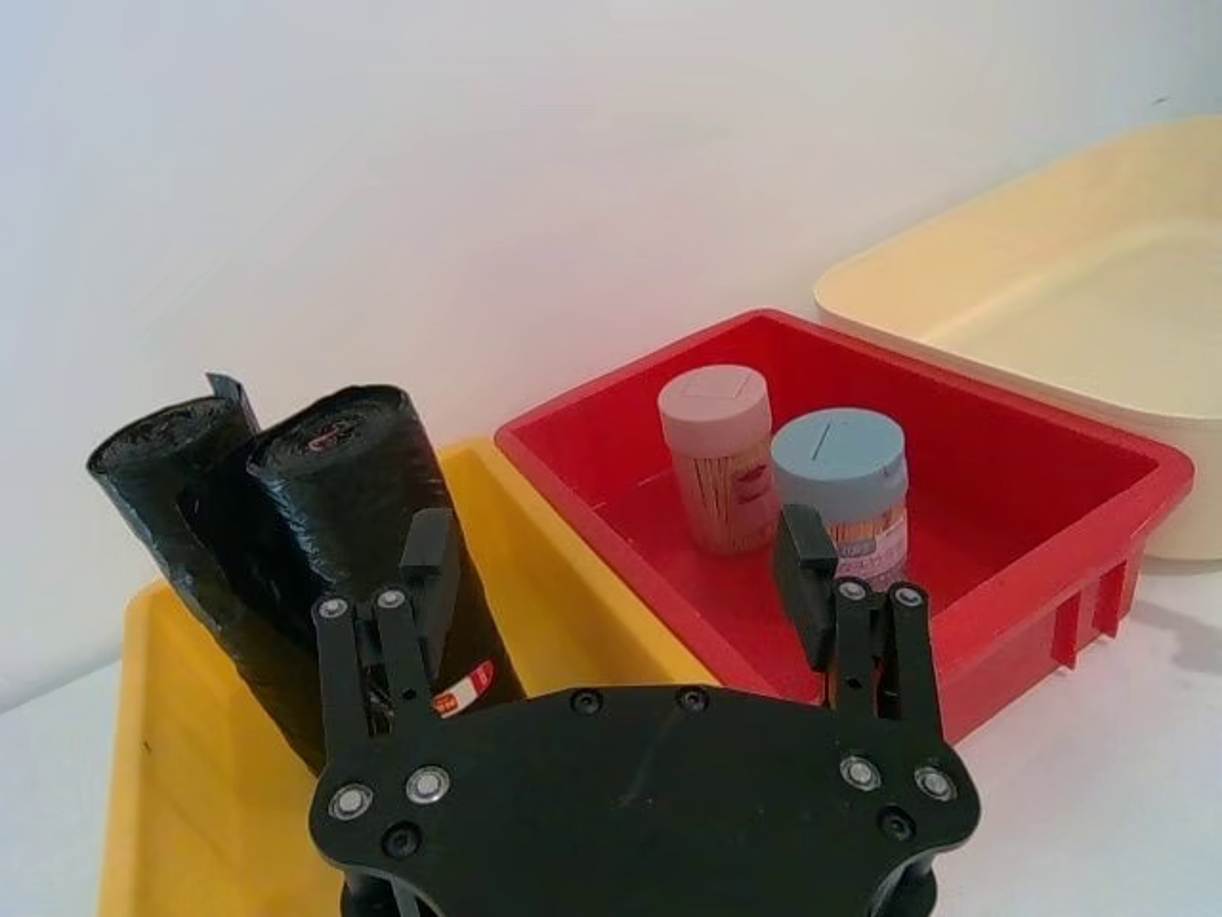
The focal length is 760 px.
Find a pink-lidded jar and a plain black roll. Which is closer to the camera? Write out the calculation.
Pink-lidded jar: at (716, 461), depth ≈ 33.9 cm
Plain black roll: at (165, 480), depth ≈ 22.5 cm
Comparison: 22.5 < 33.9
Answer: plain black roll
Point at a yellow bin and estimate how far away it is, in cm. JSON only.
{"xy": [151, 803], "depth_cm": 24.4}
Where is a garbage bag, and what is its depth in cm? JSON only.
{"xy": [356, 488], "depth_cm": 19.5}
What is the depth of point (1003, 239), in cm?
50.5
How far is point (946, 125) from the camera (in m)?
0.549
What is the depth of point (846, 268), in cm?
44.8
